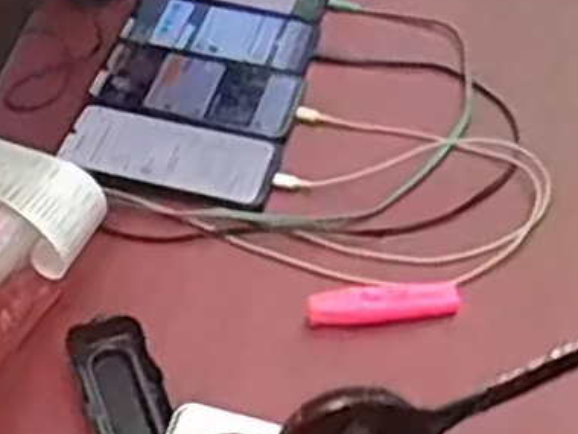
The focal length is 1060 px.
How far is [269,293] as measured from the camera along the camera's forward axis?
74.9 cm

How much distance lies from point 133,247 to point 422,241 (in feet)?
0.69

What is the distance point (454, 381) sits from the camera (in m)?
0.73

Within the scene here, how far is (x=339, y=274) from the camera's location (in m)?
0.76

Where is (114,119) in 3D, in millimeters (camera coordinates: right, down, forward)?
(-140, -78, 845)

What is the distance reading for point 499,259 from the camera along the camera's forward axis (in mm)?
776

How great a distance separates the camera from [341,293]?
740mm

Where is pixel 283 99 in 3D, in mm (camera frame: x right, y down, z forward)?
(-6, -96, 880)

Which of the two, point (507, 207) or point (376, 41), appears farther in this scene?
point (376, 41)

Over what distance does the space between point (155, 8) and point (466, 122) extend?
0.30 metres

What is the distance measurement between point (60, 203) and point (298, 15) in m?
0.40

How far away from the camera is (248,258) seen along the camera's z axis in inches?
30.29

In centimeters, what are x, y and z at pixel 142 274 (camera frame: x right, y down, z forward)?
(-10.6, 4.1, 75.3)

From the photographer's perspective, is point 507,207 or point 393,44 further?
point 393,44

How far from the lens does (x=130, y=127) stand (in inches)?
33.15

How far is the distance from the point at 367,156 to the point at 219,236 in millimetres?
149

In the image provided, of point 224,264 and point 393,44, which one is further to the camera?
point 393,44

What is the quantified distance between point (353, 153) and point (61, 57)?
10.19 inches

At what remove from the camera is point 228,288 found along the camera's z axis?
2.462 feet

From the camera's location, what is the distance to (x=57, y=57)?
88.8 cm

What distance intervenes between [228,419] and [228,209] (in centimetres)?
25.9
